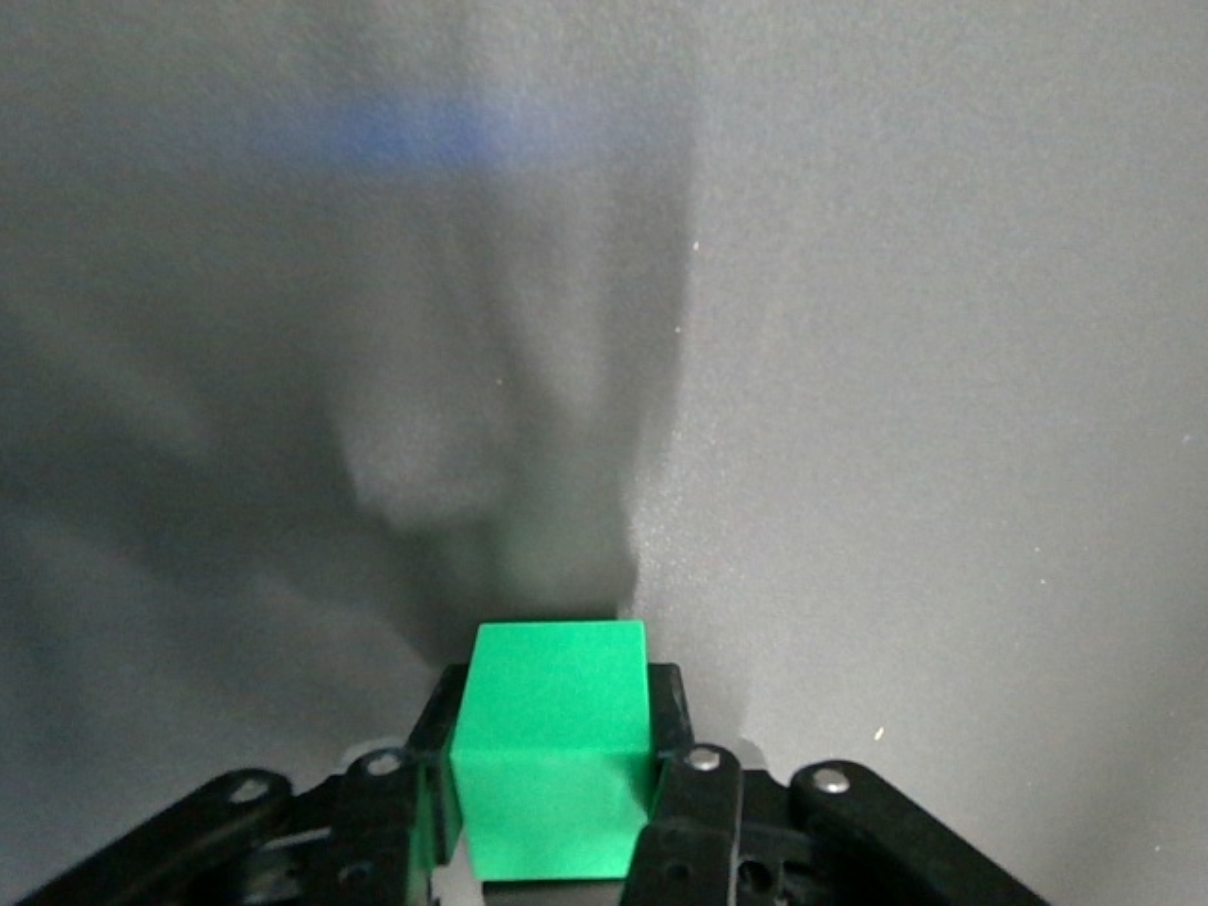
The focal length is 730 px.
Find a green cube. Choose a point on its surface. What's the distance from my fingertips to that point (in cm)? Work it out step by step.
Where the fingertips would meet: at (564, 737), depth ≈ 16.4 cm
Green cube: at (552, 744), depth ≈ 12.7 cm
Ahead = object depth − fingertip depth = 12.7 − 16.4 = -3.7 cm
Right of the fingertips ≈ 0.0 cm
Down from the fingertips ≈ -1.3 cm
Total distance = √(ahead² + right² + down²) = √((-3.7)² + 0.0² + (-1.3)²) = 3.9 cm
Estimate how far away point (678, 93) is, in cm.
12.3
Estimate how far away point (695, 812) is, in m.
0.101
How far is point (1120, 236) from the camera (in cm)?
15.1
